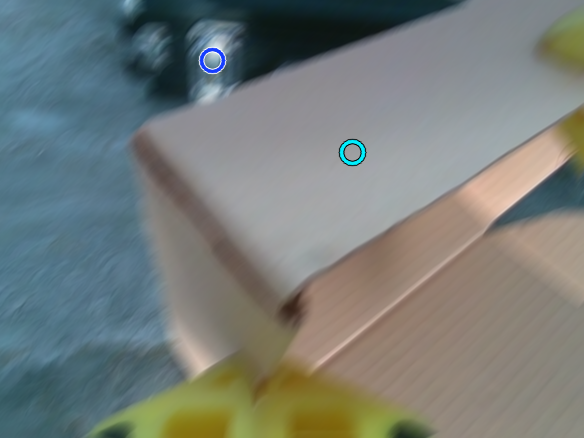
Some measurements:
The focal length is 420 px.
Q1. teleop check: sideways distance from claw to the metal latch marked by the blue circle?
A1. It's 0.9 inches to the left.

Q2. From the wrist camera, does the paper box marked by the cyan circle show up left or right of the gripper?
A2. I'd say right.

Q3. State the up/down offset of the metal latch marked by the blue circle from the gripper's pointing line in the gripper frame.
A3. Roughly 2.2 inches up.

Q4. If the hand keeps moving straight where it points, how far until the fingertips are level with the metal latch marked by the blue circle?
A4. Roughly 6.3 inches.

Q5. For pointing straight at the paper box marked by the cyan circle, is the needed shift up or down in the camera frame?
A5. The gripper should go up.

